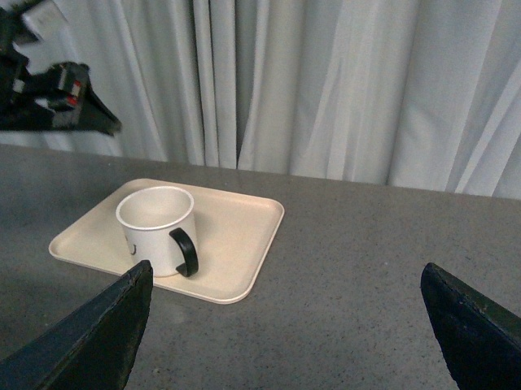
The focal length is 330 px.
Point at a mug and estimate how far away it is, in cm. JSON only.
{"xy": [156, 218], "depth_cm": 46.0}
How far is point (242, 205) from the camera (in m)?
0.568
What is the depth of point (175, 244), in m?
0.393
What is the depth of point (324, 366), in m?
0.318
